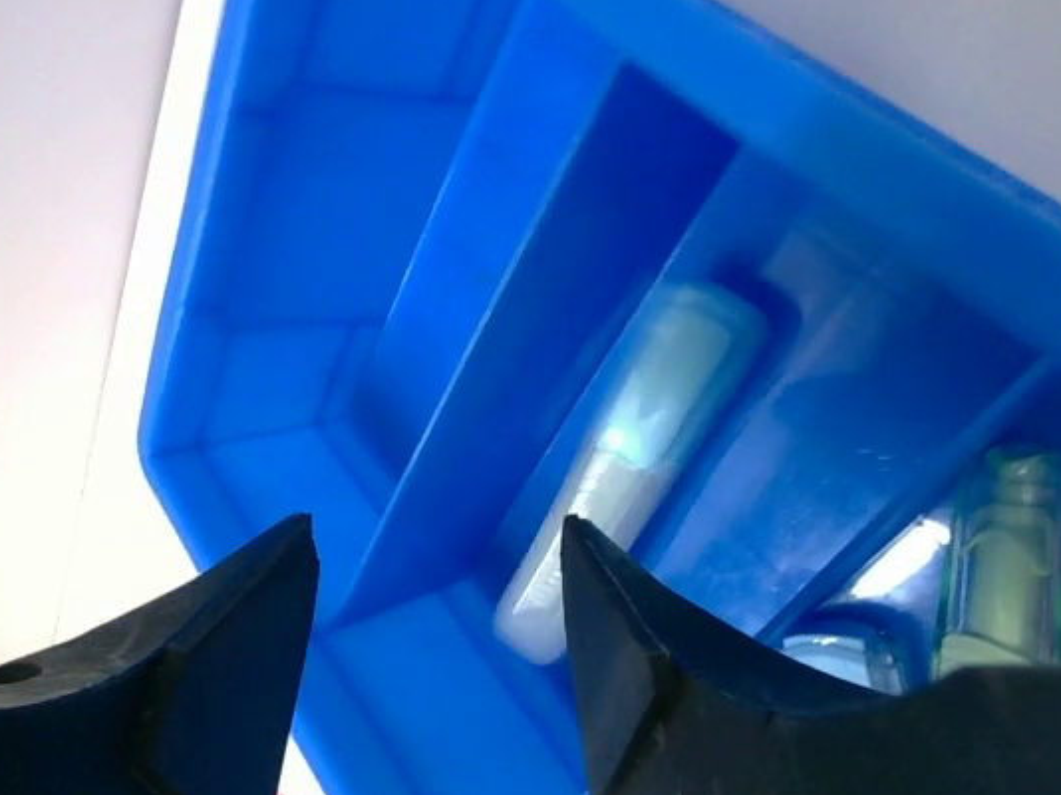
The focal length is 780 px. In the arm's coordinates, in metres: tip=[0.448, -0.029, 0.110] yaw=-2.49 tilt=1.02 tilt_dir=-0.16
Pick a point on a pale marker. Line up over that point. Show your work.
Pale marker: at (638, 462)
Where the gripper would land: (646, 476)
Error right in the image: about -0.003 m
Error up in the image: about 0.003 m
Image right, in the arm's axes = (cos(yaw), sin(yaw)) = (cos(-2.49), sin(-2.49)) = (-0.795, -0.606)
Image up, in the arm's axes = (-sin(yaw), cos(yaw)) = (0.606, -0.795)
Move = error right * image right + error up * image up = -0.003 * (-0.795, -0.606) + 0.003 * (0.606, -0.795) = (0.004, -0.001) m
Target = tip + move = (0.448, -0.029) + (0.004, -0.001) = (0.452, -0.030) m
Length of the move = sqrt(0.004^2 + (-0.001)^2) = 0.004 m
Lined up before the move (within 0.02 m)? 0.004 < 0.02, so yes
